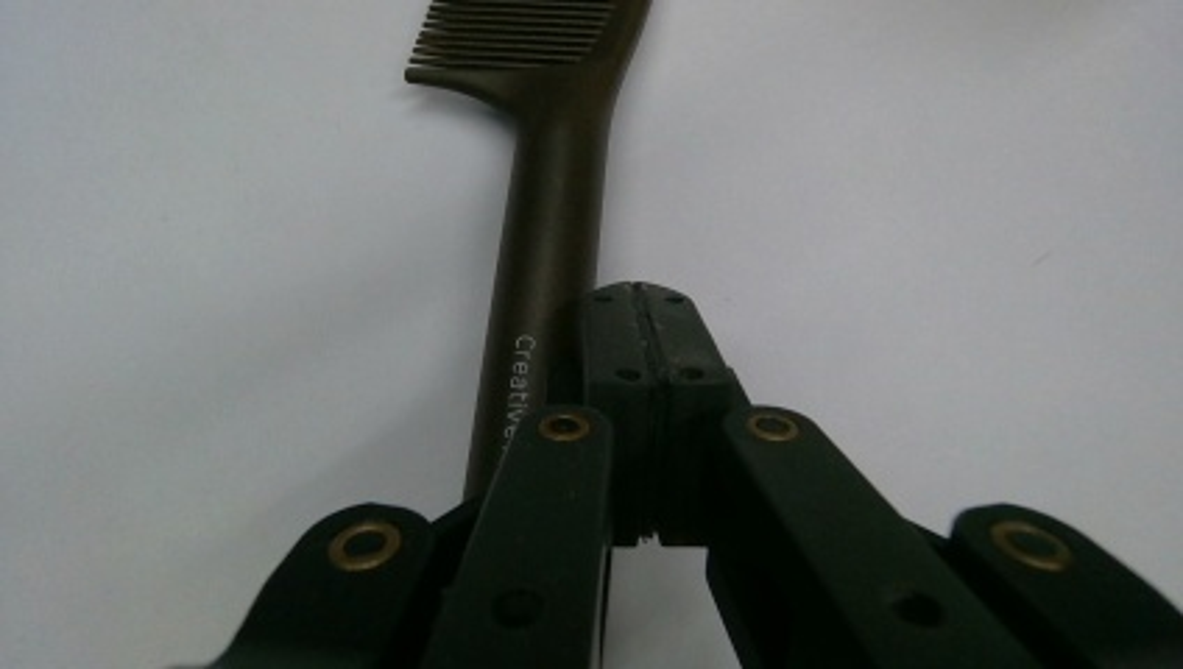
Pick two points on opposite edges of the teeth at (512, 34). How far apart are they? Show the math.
Physical size ≈ 4.0 cm
Opposite edges: (422, 34), (598, 34)
Apparent size = 598 − 422 = 176 px
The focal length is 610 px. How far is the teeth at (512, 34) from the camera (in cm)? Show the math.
Distance = focal length × physical size ÷ apparent size = 610 × 4.0 ÷ 176 = 13.9 cm
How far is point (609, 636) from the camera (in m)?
0.106
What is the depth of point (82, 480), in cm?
10.7
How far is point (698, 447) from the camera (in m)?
0.077
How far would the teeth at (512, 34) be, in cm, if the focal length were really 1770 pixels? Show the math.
Distance = focal length × physical size ÷ apparent size = 1770 × 4.0 ÷ 176 = 40.2 cm
